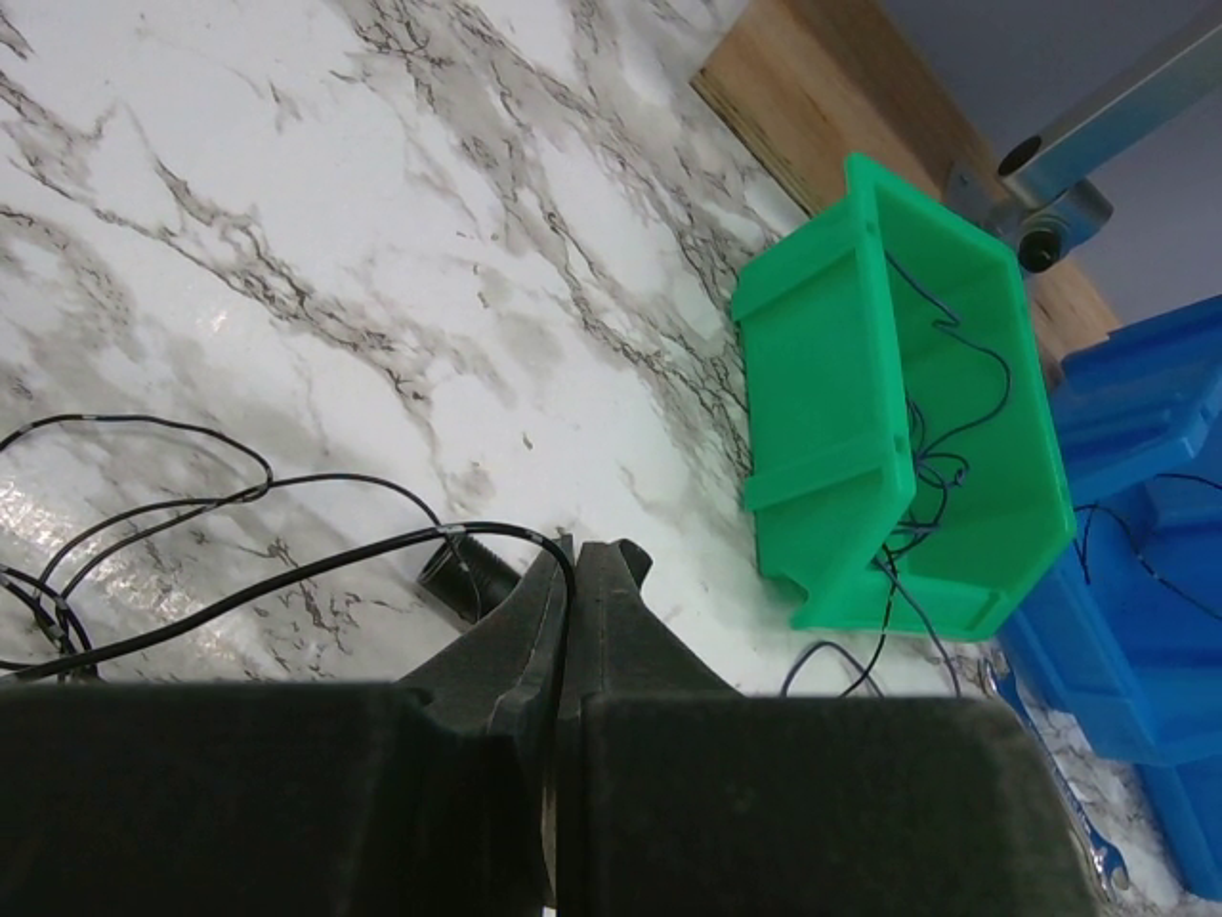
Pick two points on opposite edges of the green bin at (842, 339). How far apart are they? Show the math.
Physical span ≈ 13.3 cm
Edges: (750, 430), (1039, 373)
Span in pixels = √((1039 - 750)² + (430 - 373)²) = 295 px
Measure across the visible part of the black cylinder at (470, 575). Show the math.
Physical span ≈ 2.0 cm
Edges: (447, 605), (490, 551)
Span in pixels = √((490 - 447)² + (605 - 551)²) = 69 px
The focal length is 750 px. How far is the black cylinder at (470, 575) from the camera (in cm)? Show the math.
Distance from the camera = focal length · physical span / span in pixels = 750 · 2.0 / 69 = 21.7 cm
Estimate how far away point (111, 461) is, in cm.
18.9
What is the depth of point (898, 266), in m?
0.34
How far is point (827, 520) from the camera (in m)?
0.27
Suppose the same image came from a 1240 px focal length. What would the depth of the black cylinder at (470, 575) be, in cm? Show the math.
Distance from the camera = focal length · physical span / span in pixels = 1240 · 2.0 / 69 = 35.9 cm
